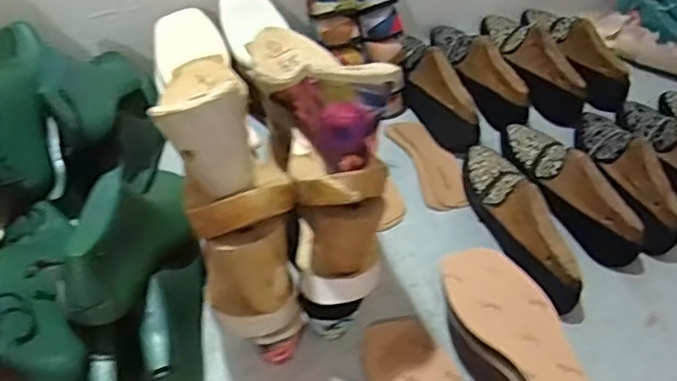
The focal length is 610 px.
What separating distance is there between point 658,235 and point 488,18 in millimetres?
470

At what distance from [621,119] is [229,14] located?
1.835ft

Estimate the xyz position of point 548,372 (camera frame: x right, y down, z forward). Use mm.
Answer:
(190, 165, 535)

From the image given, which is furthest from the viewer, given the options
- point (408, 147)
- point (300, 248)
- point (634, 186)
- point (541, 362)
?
point (408, 147)

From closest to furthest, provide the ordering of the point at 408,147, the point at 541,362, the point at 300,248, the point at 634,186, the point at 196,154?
the point at 196,154, the point at 541,362, the point at 300,248, the point at 634,186, the point at 408,147

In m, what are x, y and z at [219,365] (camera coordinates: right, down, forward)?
(-0.120, 0.180, 0.638)

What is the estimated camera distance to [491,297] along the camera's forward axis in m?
0.59

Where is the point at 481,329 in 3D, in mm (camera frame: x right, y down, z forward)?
(136, 133, 571)

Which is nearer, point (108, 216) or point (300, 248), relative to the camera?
point (108, 216)

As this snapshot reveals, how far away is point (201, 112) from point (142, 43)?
0.49 meters

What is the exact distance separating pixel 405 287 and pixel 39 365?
0.37 metres

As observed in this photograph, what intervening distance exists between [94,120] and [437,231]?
399mm

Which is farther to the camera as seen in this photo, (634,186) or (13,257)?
(634,186)

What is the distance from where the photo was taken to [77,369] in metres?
0.54

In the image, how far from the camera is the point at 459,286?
23.45 inches

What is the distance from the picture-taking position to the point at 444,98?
82.4cm

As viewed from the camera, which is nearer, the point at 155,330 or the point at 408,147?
the point at 155,330

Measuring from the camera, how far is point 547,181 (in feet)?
2.48

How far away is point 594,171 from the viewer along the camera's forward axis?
0.71m

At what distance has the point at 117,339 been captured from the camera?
567 mm

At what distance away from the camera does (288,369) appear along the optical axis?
636 mm

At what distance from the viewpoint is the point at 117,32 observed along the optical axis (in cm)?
82.7

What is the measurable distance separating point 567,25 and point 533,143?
24.9 centimetres
